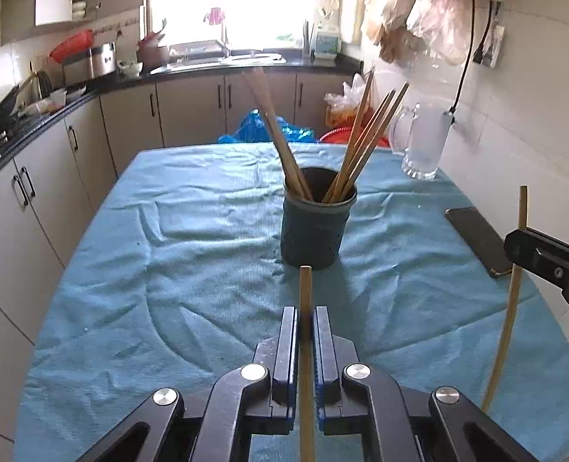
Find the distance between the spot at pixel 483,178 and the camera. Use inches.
About 23.1 in.
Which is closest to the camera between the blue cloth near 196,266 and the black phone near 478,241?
Closer: the blue cloth
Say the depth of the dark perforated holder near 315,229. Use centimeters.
30.3 cm or so.
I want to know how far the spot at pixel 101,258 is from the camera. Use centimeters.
The camera is 34.0 cm from the spot at pixel 101,258.
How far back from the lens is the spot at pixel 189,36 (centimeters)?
158.3 cm.
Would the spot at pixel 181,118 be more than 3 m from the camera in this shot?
no
